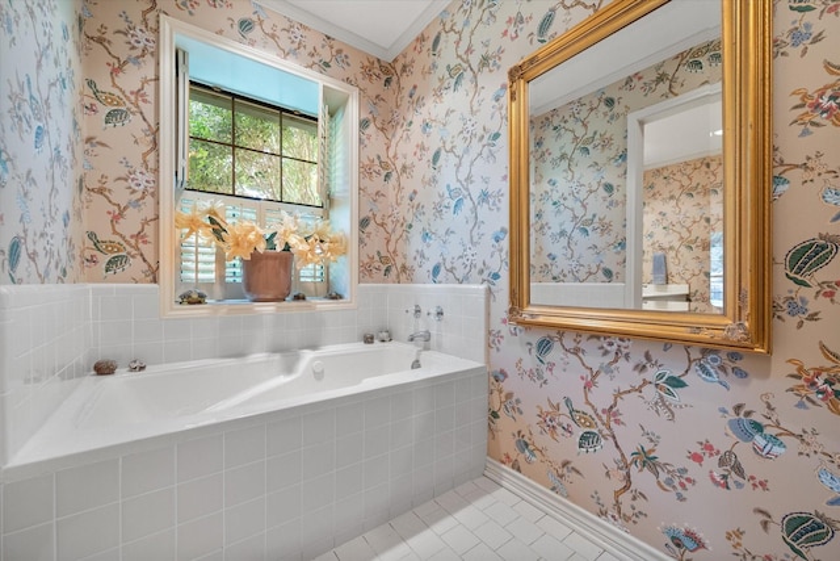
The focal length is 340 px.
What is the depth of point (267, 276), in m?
1.829
